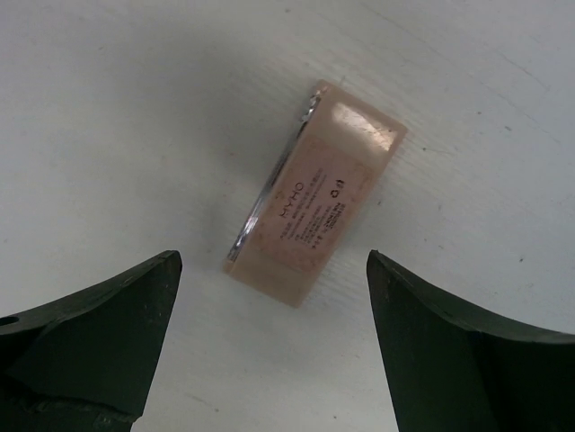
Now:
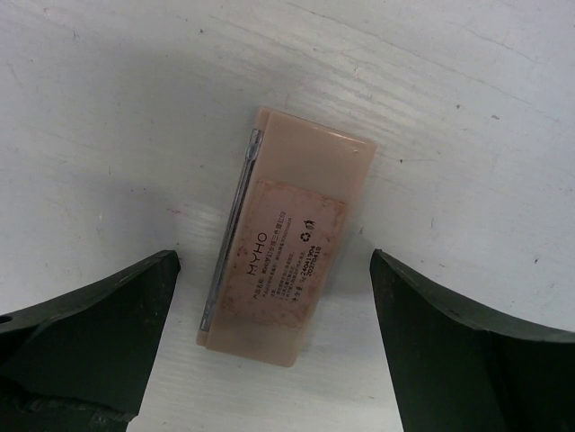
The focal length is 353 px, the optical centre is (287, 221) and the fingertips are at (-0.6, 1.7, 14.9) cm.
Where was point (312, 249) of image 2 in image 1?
[337, 205]
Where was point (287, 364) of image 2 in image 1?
[295, 306]
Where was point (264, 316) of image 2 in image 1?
[285, 256]
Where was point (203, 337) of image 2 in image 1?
[228, 266]
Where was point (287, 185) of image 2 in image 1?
[329, 147]
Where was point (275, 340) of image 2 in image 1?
[289, 281]
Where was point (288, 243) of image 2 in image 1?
[319, 196]
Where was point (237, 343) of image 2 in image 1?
[257, 276]
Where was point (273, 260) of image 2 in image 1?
[304, 208]
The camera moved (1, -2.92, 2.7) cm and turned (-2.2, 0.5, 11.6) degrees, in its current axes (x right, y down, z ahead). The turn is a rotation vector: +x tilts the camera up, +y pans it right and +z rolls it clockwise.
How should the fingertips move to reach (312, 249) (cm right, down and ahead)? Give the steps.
In image 1: (337, 205)
Lens distortion: small
With the camera's turn undone = (337, 205) rotated by (2.2, -0.5, -11.6) degrees = (328, 182)
Parallax in y = 182 - 249 = -67 px
Pixels from centre = 182 - 221 = -39 px
Depth = (focal length * move down - pixels from centre * move ahead) / parallax = (353 * (-2.92) - (-39) * 2.7) / (-67) = (-1030.76 - (-105.3)) / (-67) = -925.46 / (-67) = 13.8 cm
Right of the camera = (x - centre x) * depth / focal length = (312 - 287) * 13.8 / 353 = 1.0 cm
Down from the camera = (y - centre y) * depth / focal length = (249 - 221) * 13.8 / 353 = 1.1 cm
Offset = (right, down, depth) - fingertips = (1.0, 1.1, 13.8) - (-0.6, 1.7, 14.9) = (1.6, -0.6, -1.1) cm
If I closed now, would that point be between the fingertips? maybe
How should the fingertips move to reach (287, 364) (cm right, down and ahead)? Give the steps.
In image 1: (295, 306)
Lens distortion: small
With the camera's turn undone = (295, 306) rotated by (2.2, -0.5, -11.6) degrees = (307, 289)
Parallax in y = 289 - 364 = -75 px
Pixels from centre = 289 - 221 = 68 px
Depth = (focal length * move down - pixels from centre * move ahead) / parallax = (353 * (-2.92) - 68 * 2.7) / (-75) = (-1030.76 - 183.6) / (-75) = -1214.36 / (-75) = 16.2 cm
Right of the camera = (x - centre x) * depth / focal length = (287 - 287) * 16.2 / 353 = 0.0 cm
Down from the camera = (y - centre y) * depth / focal length = (364 - 221) * 16.2 / 353 = 6.6 cm
Offset = (right, down, depth) - fingertips = (0.0, 6.6, 16.2) - (-0.6, 1.7, 14.9) = (0.6, 4.9, 1.3) cm
If I closed now, would that point be between the fingertips? no
